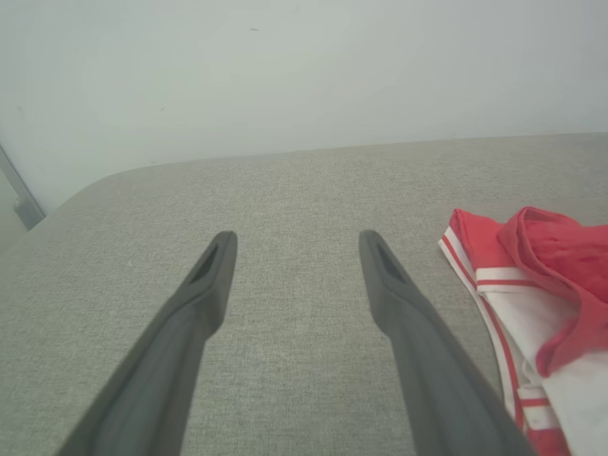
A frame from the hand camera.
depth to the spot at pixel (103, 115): 24.7 inches
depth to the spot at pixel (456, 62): 21.2 inches
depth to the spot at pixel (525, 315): 7.6 inches
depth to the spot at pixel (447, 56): 21.0 inches
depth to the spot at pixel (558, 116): 23.1 inches
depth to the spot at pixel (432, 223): 11.1 inches
